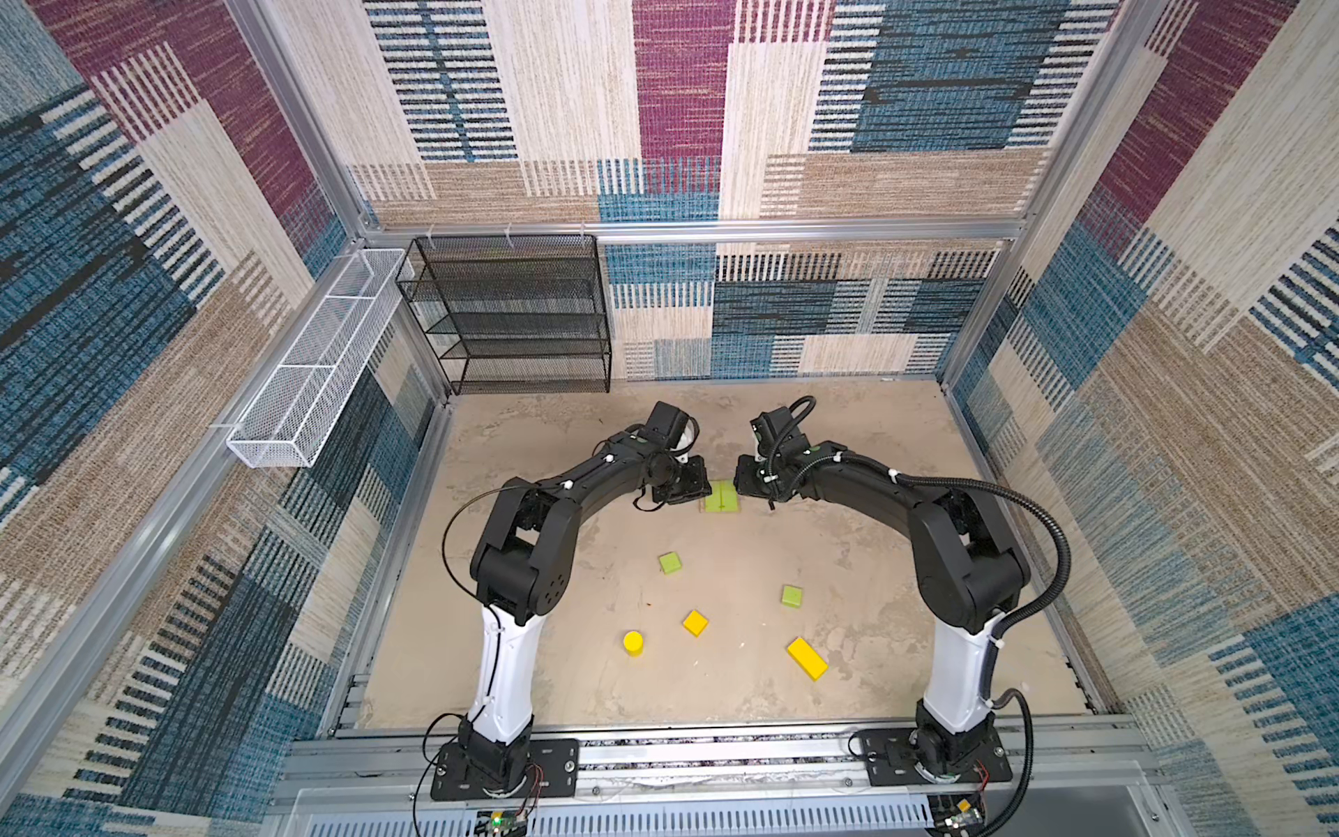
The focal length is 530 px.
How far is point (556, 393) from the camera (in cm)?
122.0
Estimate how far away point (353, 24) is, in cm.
71.9
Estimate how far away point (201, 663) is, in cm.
63.2
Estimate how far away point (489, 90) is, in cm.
78.6
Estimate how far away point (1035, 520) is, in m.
0.980
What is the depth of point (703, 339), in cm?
118.0
